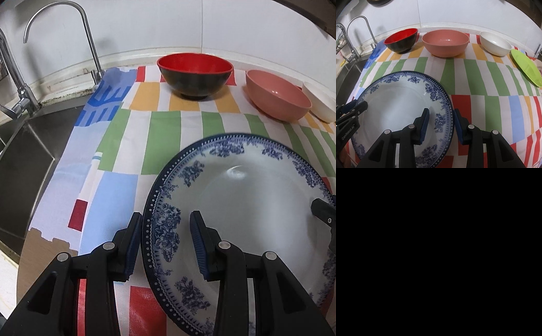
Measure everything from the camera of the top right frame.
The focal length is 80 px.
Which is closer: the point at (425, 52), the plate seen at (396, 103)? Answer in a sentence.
When the point at (425, 52) and the plate seen at (396, 103) are compared by distance to the camera, the closer is the plate seen at (396, 103).
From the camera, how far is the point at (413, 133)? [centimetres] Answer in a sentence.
The point at (413, 133) lies at roughly 6.5 centimetres from the camera.
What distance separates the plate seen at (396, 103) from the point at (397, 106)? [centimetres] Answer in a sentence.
The plate seen at (396, 103) and the point at (397, 106) are 0.6 centimetres apart.
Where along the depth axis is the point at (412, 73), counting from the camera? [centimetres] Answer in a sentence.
In camera coordinates, the point at (412, 73) has a depth of 14.7 centimetres.
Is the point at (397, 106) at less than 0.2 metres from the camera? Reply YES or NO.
YES
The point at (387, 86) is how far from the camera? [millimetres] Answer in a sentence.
The estimated depth of the point at (387, 86) from the camera is 142 millimetres.
